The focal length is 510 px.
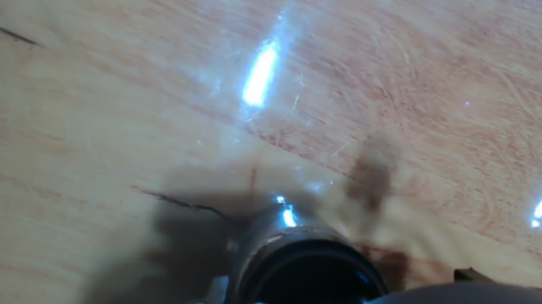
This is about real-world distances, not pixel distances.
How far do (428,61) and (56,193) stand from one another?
243 mm

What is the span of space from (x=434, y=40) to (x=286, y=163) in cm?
12.0

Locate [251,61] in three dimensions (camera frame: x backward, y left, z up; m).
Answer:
(-0.316, 0.012, 0.056)

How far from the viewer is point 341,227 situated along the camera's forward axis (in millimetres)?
324

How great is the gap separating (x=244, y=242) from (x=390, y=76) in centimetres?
13.6

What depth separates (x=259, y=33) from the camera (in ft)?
1.04

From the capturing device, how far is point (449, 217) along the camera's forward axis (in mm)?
330

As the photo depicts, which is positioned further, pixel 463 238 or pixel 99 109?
pixel 463 238

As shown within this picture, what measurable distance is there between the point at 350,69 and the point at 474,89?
0.08 meters

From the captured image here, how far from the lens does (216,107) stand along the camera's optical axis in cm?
31.5

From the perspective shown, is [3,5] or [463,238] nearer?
[3,5]

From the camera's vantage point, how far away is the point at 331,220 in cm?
32.4

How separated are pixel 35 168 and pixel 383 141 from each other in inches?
8.42

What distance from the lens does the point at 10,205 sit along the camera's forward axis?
12.05 inches

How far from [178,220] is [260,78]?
0.333ft

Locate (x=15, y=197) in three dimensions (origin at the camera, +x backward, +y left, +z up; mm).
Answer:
(-306, 155, -28)

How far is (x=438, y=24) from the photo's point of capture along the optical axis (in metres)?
0.33

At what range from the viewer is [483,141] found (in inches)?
12.98

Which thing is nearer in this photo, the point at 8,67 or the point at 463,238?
the point at 8,67

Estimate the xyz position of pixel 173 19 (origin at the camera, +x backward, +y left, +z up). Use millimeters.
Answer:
(-311, 59, 80)

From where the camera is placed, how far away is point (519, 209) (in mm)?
333
